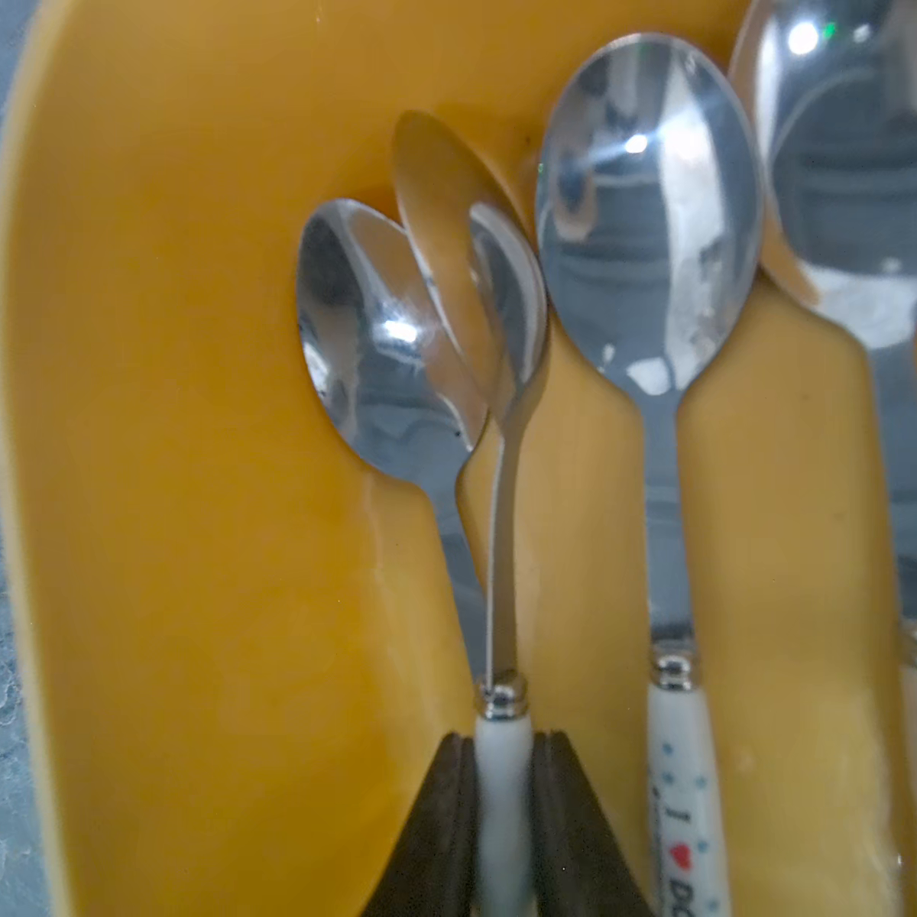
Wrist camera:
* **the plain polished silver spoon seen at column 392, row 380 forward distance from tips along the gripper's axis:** 0.030 m
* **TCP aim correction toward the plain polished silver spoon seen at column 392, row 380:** Left 0.021 m; up 0.058 m
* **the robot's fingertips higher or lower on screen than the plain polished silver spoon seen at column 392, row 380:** Lower
